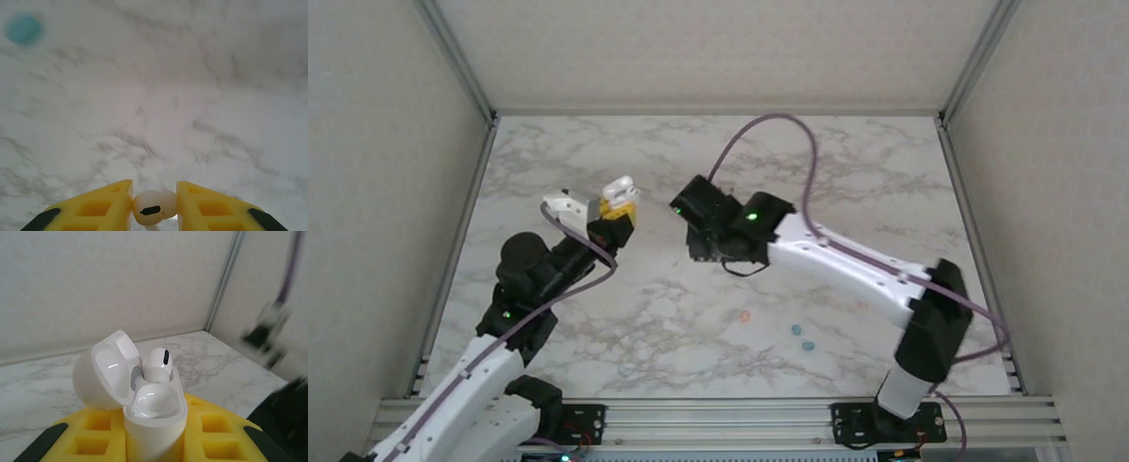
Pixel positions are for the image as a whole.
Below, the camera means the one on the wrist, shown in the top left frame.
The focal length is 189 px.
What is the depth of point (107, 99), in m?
0.300
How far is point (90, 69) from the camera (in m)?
0.310
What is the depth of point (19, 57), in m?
0.345
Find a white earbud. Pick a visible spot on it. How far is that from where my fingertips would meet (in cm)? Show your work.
Where the fingertips would meet: pixel (156, 187), depth ≈ 9.4 cm
White earbud: pixel (152, 210), depth ≈ 8.3 cm
Ahead = object depth - fingertip depth = 8.3 - 9.4 = -1.1 cm
Right of the fingertips ≈ -0.2 cm
Down from the fingertips ≈ 0.6 cm
Total distance = √(ahead² + right² + down²) = √((-1.1)² + (-0.2)² + 0.6²) = 1.3 cm
